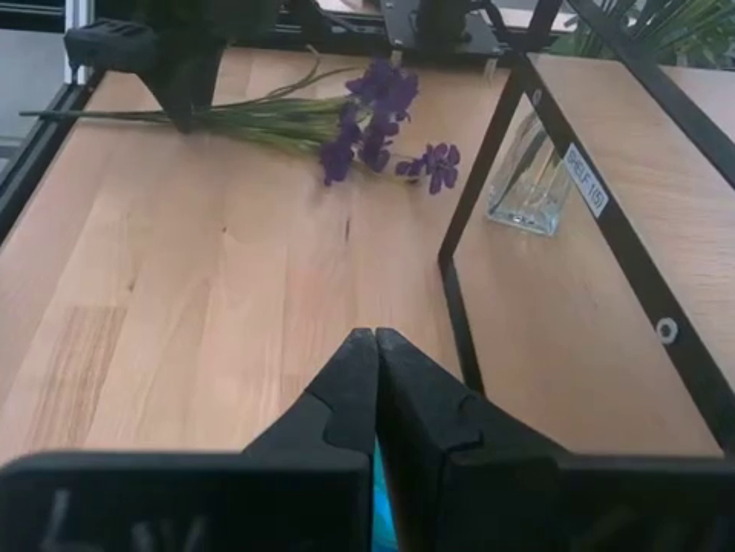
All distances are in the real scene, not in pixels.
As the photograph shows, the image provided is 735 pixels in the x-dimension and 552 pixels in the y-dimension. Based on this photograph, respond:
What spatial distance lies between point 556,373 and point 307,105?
285 mm

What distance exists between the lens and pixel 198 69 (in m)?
0.37

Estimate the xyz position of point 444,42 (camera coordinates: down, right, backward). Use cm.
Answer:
(-25.0, 8.2, -53.8)

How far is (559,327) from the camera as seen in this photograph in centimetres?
32.6

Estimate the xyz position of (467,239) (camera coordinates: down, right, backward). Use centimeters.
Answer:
(-2.6, 7.2, -37.0)

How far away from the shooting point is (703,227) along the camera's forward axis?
6.37 inches

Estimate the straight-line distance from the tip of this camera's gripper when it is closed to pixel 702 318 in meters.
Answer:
0.09

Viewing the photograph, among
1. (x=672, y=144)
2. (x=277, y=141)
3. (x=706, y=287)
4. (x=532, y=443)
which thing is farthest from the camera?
(x=277, y=141)

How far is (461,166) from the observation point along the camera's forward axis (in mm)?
430

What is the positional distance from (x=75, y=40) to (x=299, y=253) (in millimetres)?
197

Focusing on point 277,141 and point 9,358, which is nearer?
point 9,358

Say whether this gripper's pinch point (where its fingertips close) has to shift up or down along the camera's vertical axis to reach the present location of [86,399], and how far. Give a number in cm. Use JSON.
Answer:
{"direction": "down", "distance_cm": 4.6}

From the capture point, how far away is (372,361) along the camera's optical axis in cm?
8.9

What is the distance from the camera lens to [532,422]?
0.28m

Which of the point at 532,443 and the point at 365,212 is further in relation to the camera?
the point at 365,212

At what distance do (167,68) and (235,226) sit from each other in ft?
0.42

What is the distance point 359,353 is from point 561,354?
0.25 metres

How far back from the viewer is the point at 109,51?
11.73 inches

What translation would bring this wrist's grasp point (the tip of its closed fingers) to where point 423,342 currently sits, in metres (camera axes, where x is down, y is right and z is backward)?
(0.022, 0.032, -0.191)

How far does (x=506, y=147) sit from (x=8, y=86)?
7.192 ft

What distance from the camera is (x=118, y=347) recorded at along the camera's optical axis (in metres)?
0.27

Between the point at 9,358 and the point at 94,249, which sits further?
the point at 94,249

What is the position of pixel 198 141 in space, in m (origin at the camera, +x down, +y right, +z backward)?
(-0.112, -0.142, -0.403)

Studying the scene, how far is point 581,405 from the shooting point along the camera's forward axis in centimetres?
28.9

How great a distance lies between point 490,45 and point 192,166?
360mm

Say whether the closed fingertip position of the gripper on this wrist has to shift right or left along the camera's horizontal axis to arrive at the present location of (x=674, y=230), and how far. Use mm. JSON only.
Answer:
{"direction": "right", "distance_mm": 93}

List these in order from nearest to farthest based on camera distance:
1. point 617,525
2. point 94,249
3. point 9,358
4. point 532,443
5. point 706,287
point 617,525, point 532,443, point 706,287, point 9,358, point 94,249
